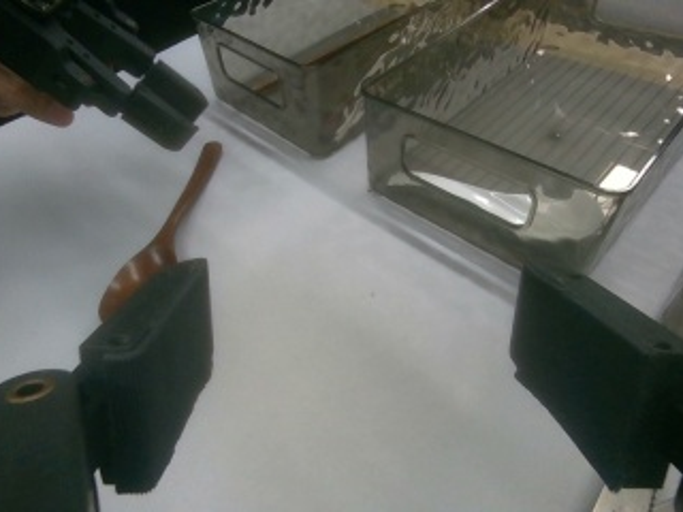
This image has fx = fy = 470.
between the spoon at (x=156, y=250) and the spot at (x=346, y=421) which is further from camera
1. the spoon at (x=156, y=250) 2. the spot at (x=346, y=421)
1.
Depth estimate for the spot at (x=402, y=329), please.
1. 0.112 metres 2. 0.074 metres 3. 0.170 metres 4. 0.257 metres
4.
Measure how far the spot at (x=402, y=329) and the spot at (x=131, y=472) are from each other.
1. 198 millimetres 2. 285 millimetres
1.
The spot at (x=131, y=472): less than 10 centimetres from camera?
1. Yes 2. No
1.
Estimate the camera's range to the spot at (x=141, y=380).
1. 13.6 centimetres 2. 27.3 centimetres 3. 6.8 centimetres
3.
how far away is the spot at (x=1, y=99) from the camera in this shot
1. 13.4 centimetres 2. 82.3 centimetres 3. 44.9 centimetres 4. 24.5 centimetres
4.
